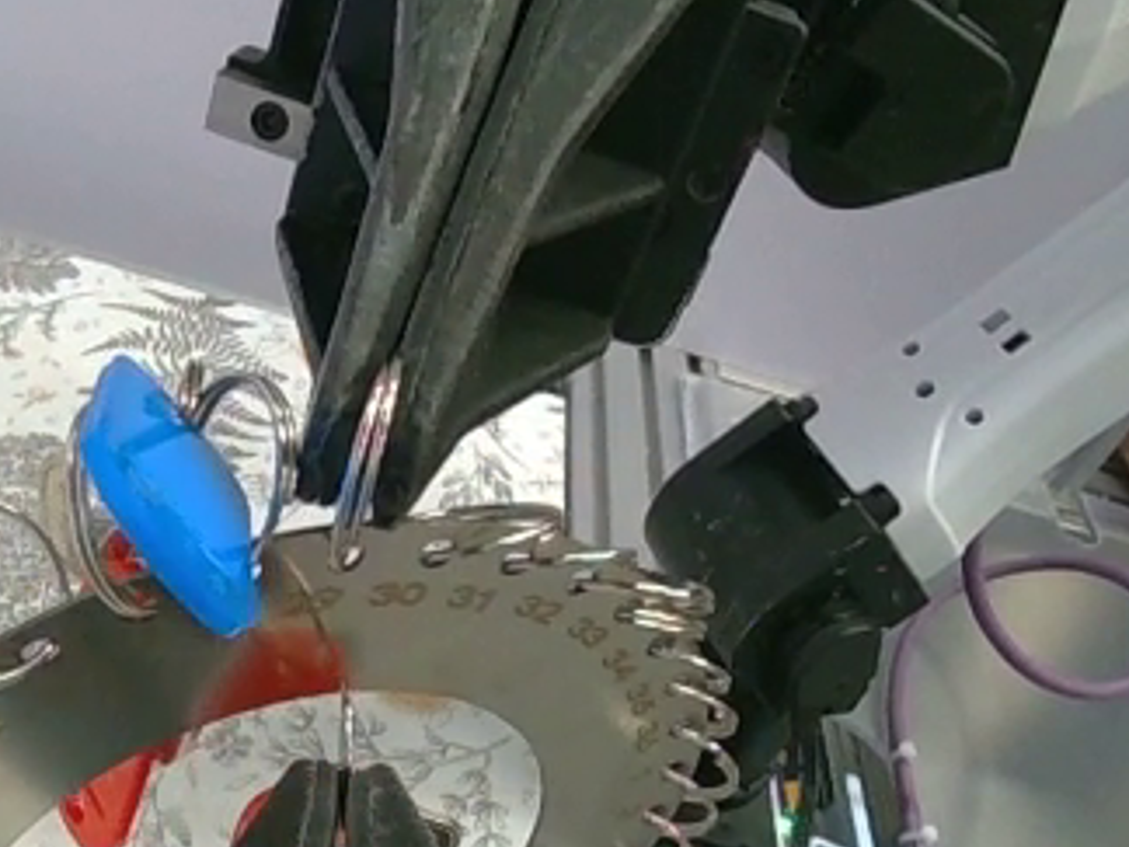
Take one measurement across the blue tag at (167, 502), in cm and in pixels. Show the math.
Real size ≈ 1.2 cm
Edge pixels: (126, 532), (226, 462)
Apparent size = √((226 − 126)² + (532 − 462)²) = 122 px
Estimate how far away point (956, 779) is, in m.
0.592
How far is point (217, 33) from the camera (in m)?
0.684
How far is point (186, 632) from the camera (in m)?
0.145
